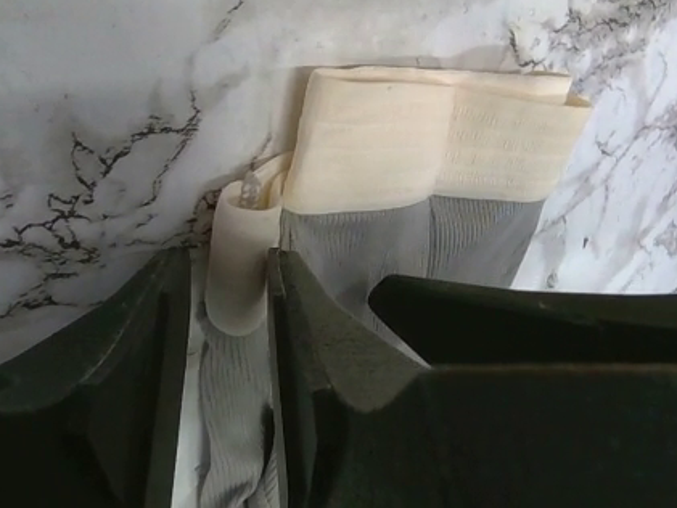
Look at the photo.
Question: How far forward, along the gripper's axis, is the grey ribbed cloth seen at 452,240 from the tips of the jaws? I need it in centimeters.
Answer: roughly 3.9 centimeters

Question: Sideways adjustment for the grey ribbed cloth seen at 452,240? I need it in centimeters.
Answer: right 7.2 centimeters

